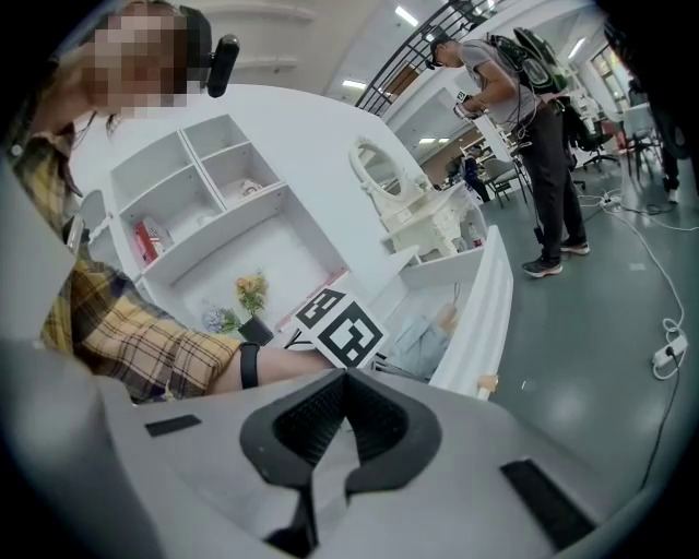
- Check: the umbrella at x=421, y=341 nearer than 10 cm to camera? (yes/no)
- No
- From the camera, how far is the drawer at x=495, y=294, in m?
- 0.189 m, roughly.
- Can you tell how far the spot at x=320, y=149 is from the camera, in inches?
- That's 40.6 in.
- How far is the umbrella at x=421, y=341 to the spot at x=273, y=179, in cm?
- They're about 84.1 cm apart.
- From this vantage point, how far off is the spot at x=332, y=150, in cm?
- 108.4 cm, roughly.
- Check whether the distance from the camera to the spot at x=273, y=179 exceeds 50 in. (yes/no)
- No
